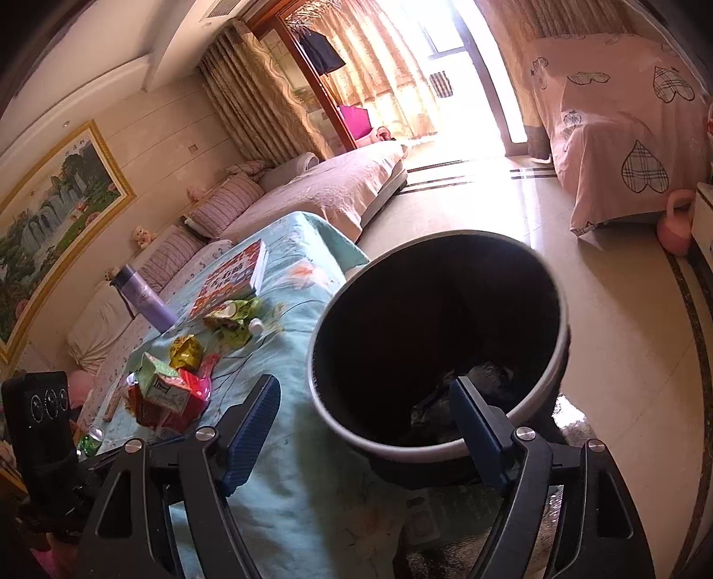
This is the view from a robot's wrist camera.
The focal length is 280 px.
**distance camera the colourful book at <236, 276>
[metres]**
Maybe 0.45 metres.

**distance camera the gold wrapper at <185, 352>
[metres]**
Maybe 0.34 metres.

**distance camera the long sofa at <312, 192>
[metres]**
Maybe 1.32 metres.

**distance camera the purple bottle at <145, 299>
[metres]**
Maybe 0.48 metres.

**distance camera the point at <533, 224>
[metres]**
Maybe 0.99 metres.

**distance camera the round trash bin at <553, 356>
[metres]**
Maybe 0.12 metres.

